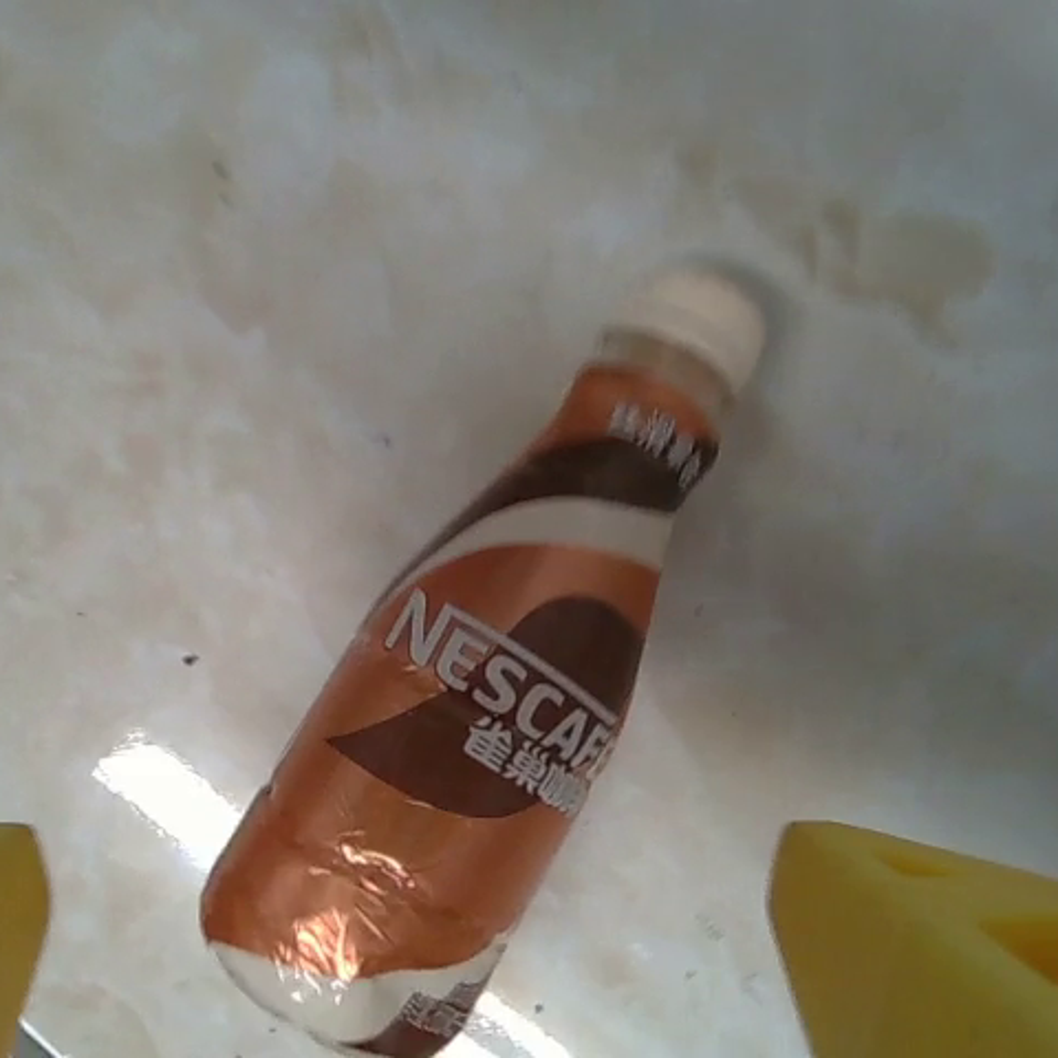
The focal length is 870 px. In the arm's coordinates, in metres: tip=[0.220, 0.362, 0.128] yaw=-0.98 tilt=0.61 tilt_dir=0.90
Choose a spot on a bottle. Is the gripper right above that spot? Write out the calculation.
Bottle: at (375, 876)
Spot straight below the gripper: (473, 787)
Offset right in the image ≈ -0.016 m
Offset up in the image ≈ -0.015 m
Image right, in the arm's axes = (cos(yaw), sin(yaw)) = (cos(-0.98), sin(-0.98)) = (0.557, -0.830)
Image up, in the arm's axes = (-sin(yaw), cos(yaw)) = (0.830, 0.557)
Move = offset right · image right + offset up · image up = -0.016 · (0.557, -0.830) + (-0.015) · (0.830, 0.557) = (-0.021, 0.005) m
Goal = tip + move = (0.220, 0.362) + (-0.021, 0.005) = (0.199, 0.367) m
Distance to move = √((-0.021)² + 0.005²) = 0.022 m
Lined up (within 0.02 m)? 0.022 ≥ 0.02, so no
